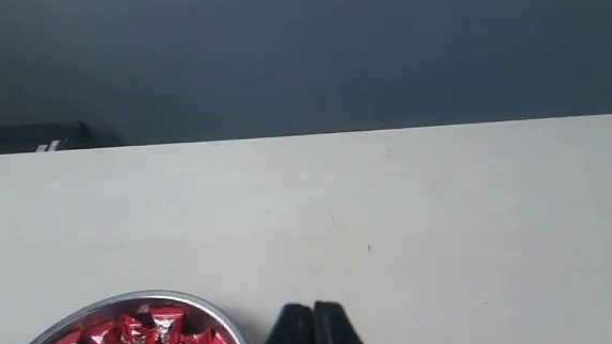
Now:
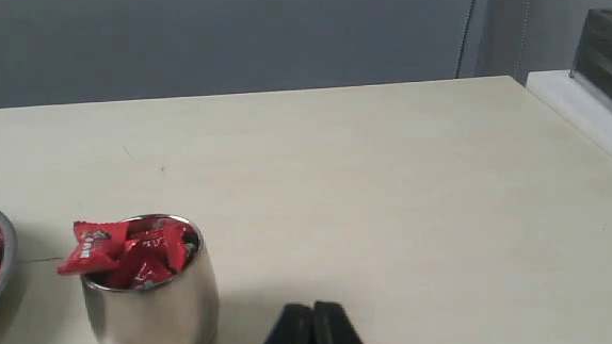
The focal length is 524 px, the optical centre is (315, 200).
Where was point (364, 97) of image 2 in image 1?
[587, 141]
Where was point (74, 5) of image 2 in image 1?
[263, 14]
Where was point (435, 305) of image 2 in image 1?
out of view
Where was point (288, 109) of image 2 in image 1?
[495, 159]
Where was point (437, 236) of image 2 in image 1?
out of view
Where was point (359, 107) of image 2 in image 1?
[582, 158]
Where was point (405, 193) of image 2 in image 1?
out of view
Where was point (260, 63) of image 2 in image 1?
[450, 55]
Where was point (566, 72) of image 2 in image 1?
out of view
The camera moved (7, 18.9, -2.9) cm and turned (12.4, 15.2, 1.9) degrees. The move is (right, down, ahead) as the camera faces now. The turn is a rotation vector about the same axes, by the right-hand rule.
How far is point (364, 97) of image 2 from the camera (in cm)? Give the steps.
Match in image 1: (587, 141)
Lens distortion: small
With the camera's turn undone = (587, 141) rotated by (-12.4, -15.2, -1.9) degrees = (428, 250)
Disparity in y = 250 - 97 = 153 px
Pixels from centre = 250 - 200 = 50 px
Depth = (focal length · move down - pixels from centre · move ahead) / disparity = (524 · 18.9 - 50 · (-2.9)) / 153 = (9903.6 - (-145)) / 153 = 10048.6 / 153 = 65.7 cm
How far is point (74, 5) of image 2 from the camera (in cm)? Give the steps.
Match in image 1: (263, 14)
Lens distortion: small
With the camera's turn undone = (263, 14) rotated by (-12.4, -15.2, -1.9) degrees = (117, 131)
Disparity in y = 131 - 5 = 126 px
Pixels from centre = 131 - 200 = -69 px
Depth = (focal length · move down - pixels from centre · move ahead) / disparity = (524 · 18.9 - (-69) · (-2.9)) / 126 = (9903.6 - 200.1) / 126 = 9703.5 / 126 = 77.0 cm
